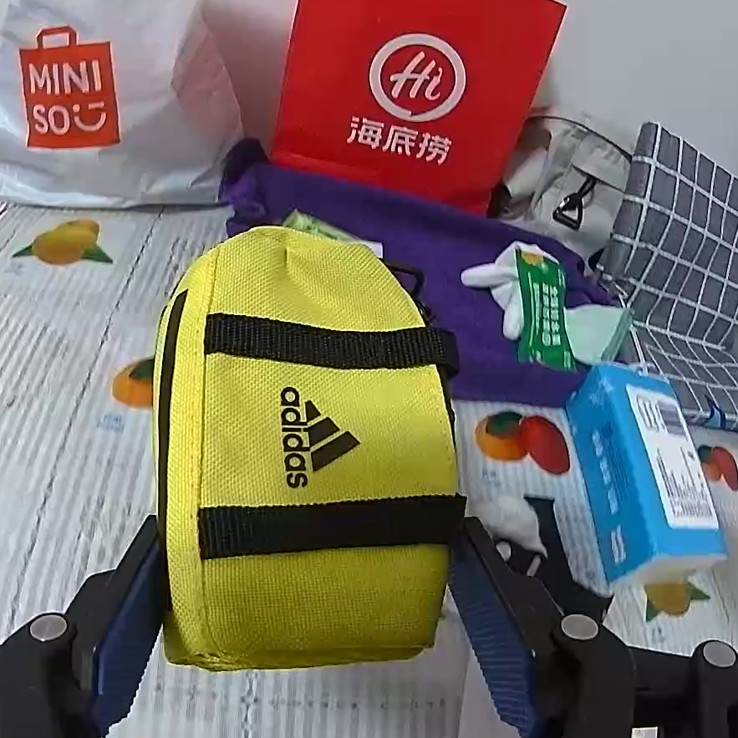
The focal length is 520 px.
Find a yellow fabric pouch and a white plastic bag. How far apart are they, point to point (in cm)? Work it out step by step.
Yellow fabric pouch: pixel (304, 445), depth: about 10.9 cm
White plastic bag: pixel (100, 79), depth: about 29.8 cm
Gap in the image plane: about 28.2 cm
Depth gap = 29.8 - 10.9 = 18.9 cm
Total distance = sqrt(gap in the image plane^2 + depth gap^2) = sqrt(28.2^2 + 18.9^2) = 33.9 cm
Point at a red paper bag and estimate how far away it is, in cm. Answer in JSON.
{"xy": [415, 57], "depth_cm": 36.4}
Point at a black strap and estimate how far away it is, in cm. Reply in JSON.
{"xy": [406, 521], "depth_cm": 10.6}
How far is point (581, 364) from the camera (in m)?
0.396
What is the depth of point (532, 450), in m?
0.350
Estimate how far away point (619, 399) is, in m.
0.319
